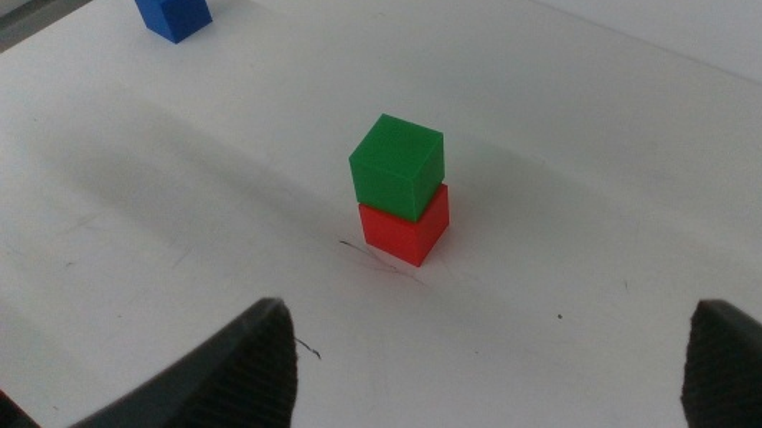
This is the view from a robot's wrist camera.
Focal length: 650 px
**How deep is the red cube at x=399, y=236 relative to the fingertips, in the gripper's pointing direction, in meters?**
Still 0.346 m.

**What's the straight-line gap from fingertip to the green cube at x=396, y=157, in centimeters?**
Something like 33.8 cm.

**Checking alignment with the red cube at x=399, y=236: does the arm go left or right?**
I'm going with left.

